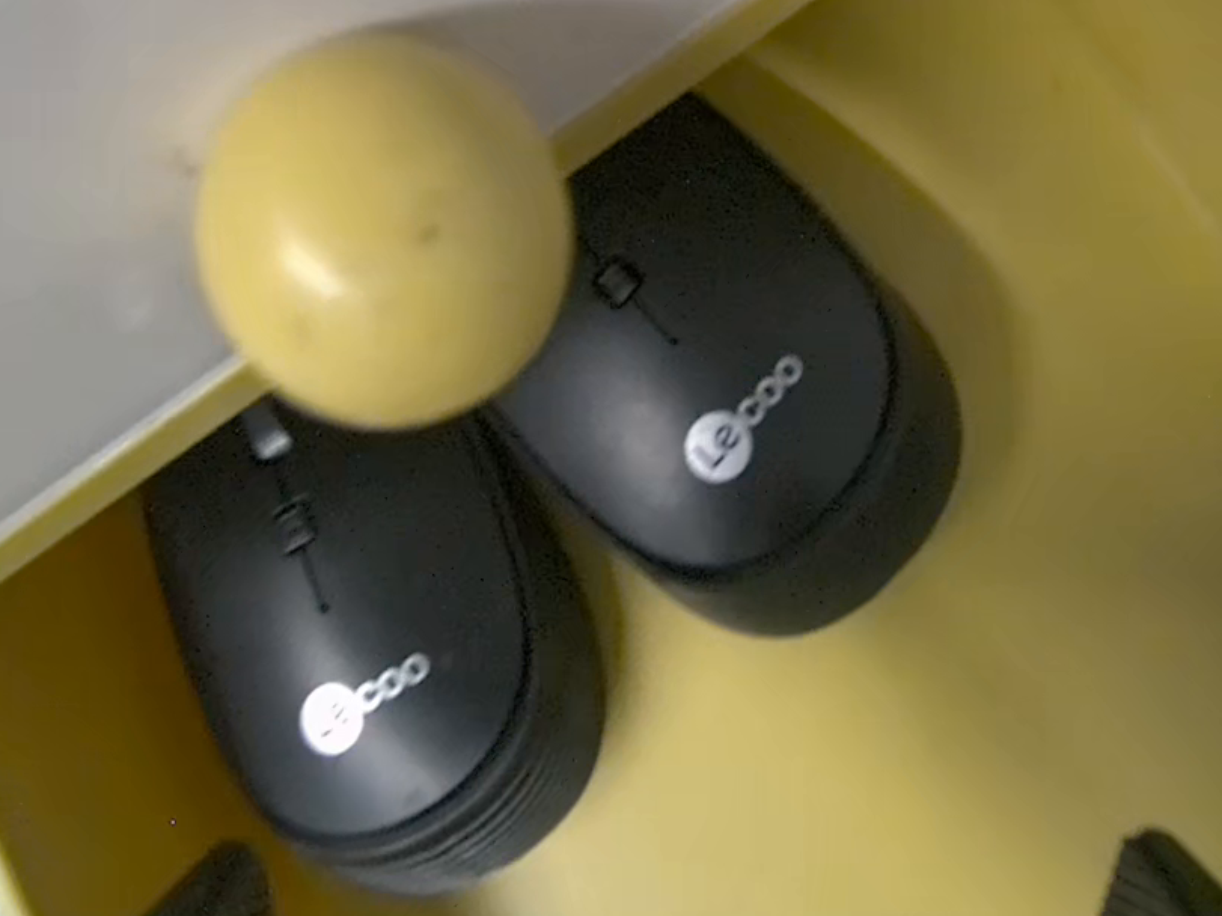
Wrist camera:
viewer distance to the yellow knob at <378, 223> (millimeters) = 69
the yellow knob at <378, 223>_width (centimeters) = 2.7
